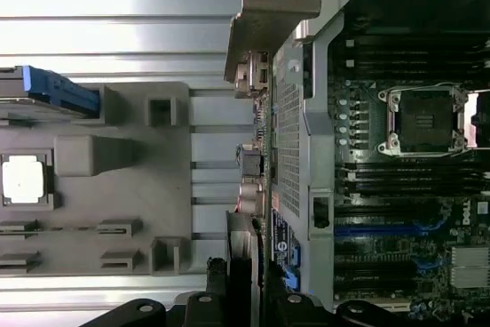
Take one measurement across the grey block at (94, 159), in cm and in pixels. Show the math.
True span ≈ 2.7 cm
Edge pixels: (94, 136), (94, 175)
Span in the image = 175 - 136 = 39 px
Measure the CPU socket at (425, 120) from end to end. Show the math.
True span ≈ 8.0 cm
Edge pixels: (387, 120), (462, 120)
Span in the image = 462 - 387 = 75 px
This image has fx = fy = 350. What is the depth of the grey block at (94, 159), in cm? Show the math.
Depth = focal length × true span / span in the image = 350 × 2.7 / 39 = 24.2 cm
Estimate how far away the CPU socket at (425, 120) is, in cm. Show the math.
Depth = focal length × true span / span in the image = 350 × 8.0 / 75 = 37.3 cm
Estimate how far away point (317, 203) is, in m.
0.223
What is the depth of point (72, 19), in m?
0.378
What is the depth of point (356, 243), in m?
0.378
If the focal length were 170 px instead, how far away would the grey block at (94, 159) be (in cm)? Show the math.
Depth = focal length × true span / span in the image = 170 × 2.7 / 39 = 11.8 cm
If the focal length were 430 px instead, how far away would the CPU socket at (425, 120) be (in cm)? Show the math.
Depth = focal length × true span / span in the image = 430 × 8.0 / 75 = 45.9 cm
